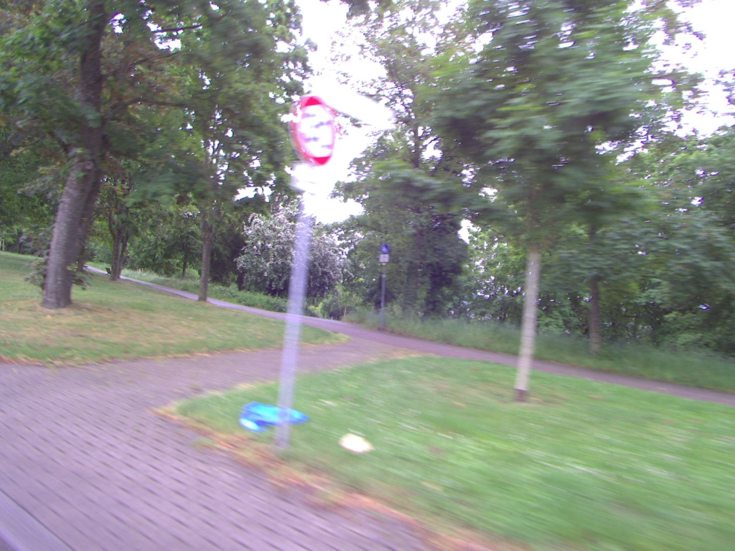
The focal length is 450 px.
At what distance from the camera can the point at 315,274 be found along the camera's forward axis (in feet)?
97.7

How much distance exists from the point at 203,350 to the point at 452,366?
191 inches

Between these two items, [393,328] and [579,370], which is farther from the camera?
[393,328]

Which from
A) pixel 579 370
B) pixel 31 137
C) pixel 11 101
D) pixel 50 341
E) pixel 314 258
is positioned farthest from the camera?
pixel 314 258

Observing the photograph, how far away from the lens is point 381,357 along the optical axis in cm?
1061

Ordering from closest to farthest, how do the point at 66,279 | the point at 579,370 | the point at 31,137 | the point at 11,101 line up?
the point at 11,101
the point at 66,279
the point at 31,137
the point at 579,370

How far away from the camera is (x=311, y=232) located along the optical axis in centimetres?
2966

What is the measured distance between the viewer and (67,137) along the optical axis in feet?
27.1

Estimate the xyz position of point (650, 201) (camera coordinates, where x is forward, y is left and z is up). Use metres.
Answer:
(6.54, -4.12, 1.04)

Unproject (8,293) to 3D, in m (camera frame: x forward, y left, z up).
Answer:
(11.89, 9.26, -0.45)

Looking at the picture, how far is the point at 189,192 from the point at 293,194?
16.9 ft

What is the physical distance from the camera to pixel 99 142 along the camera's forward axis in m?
8.85

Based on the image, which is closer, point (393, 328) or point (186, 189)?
point (186, 189)

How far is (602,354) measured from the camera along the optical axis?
43.8ft

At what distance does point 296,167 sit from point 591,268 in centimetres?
1109

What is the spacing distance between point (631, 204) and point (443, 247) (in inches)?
430

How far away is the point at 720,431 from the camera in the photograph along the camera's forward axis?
5.90m

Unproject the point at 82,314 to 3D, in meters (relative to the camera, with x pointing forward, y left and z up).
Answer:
(9.20, 5.71, -0.77)

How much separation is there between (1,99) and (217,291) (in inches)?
800

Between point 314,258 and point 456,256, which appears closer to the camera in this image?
point 456,256

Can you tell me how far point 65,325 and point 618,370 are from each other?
1324cm

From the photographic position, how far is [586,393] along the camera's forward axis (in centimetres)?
783

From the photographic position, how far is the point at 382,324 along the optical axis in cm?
1753
